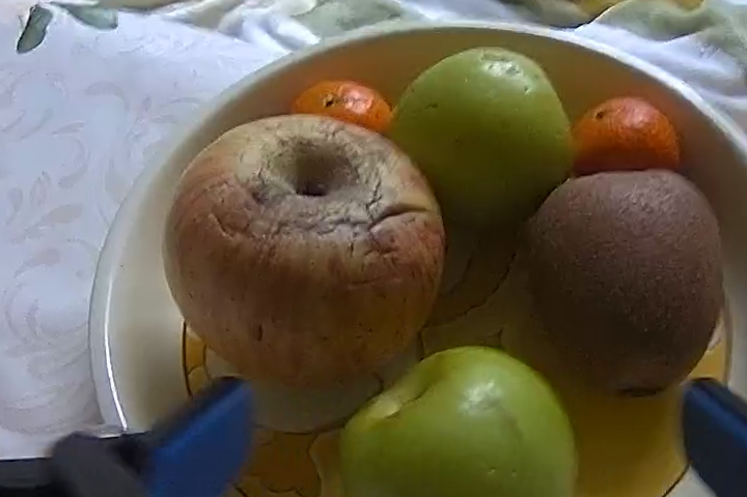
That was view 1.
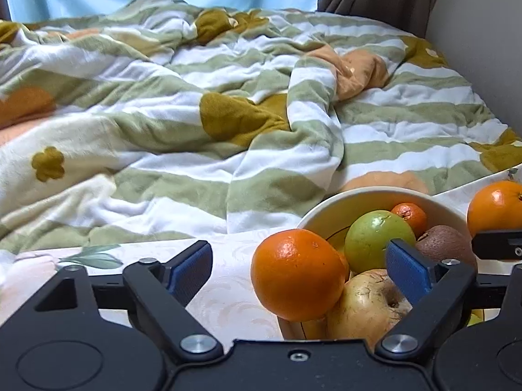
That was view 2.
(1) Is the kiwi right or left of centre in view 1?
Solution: Right
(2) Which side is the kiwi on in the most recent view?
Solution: Right
